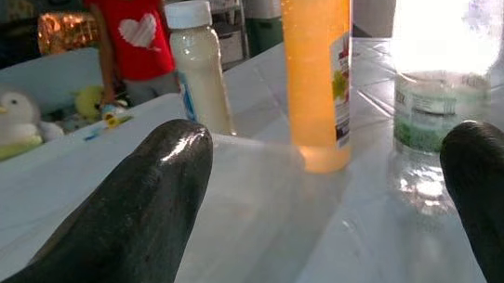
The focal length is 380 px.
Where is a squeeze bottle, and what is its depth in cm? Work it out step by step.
Location: (316, 59)
Opposite edges: (285, 46), (350, 46)
Size in pixels = 350 - 285 = 65 px
Real size ≈ 4.8 cm
Depth = focal length · real size / size in pixels = 380 · 4.8 / 65 = 28.1 cm
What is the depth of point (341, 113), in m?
0.291
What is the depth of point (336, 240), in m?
0.243
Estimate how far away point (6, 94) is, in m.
1.082
